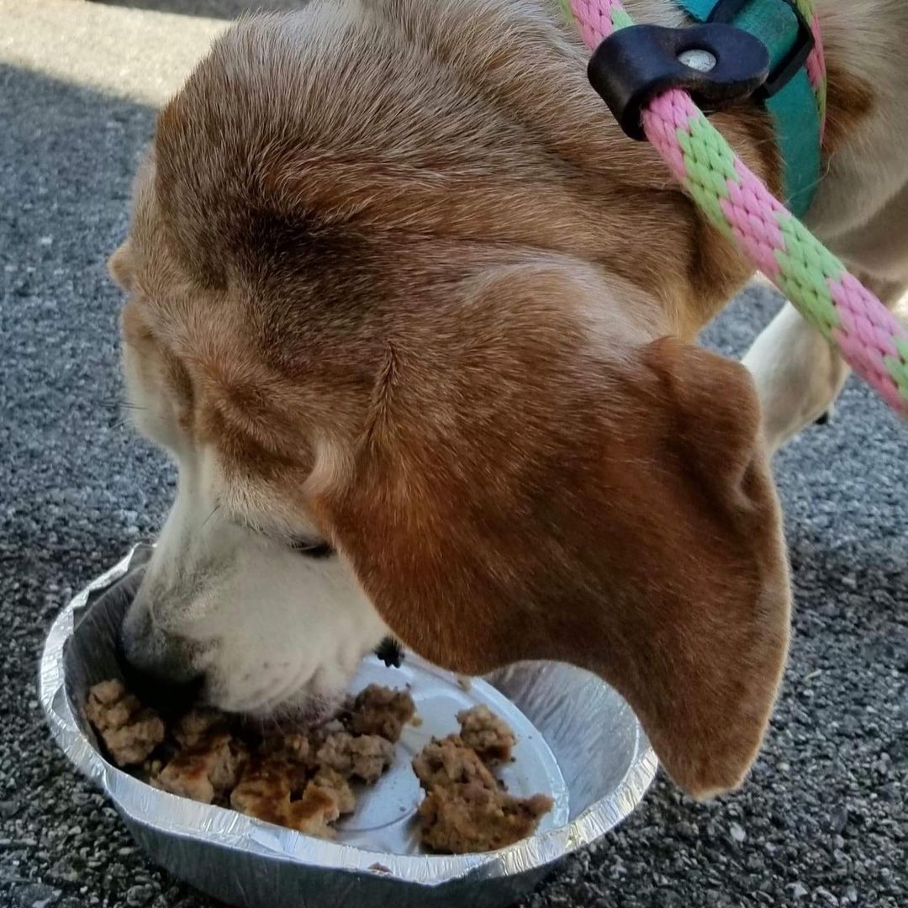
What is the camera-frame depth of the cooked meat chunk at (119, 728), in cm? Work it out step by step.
Edges: (88, 689), (153, 753)
True span parallel to the image plane: about 2.5 cm
Apparent span = sqrt((153 - 88)^2 + (753 - 689)^2) = 91 px
Focal length: about 1360 px
Distance = focal length * true span / apparent span = 1360 * 2.5 / 91 = 37.4 cm
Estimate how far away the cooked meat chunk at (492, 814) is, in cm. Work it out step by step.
Edges: (416, 816), (550, 810)
True span parallel to the image plane: about 3.7 cm
Apparent span = sqrt((550 - 416)^2 + (816 - 810)^2) = 134 px
Distance = focal length * true span / apparent span = 1360 * 3.7 / 134 = 37.6 cm
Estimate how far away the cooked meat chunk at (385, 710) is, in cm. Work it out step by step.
Edges: (347, 713), (415, 713)
True span parallel to the image plane: about 2.0 cm
Apparent span = 415 - 347 = 68 px
Distance = focal length * true span / apparent span = 1360 * 2.0 / 68 = 40.0 cm
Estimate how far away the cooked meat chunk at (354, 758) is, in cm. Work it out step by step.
Edges: (319, 746), (390, 764)
True span parallel to the image plane: about 2.1 cm
Apparent span = sqrt((390 - 319)^2 + (764 - 746)^2) = 73 px
Distance = focal length * true span / apparent span = 1360 * 2.1 / 73 = 39.1 cm
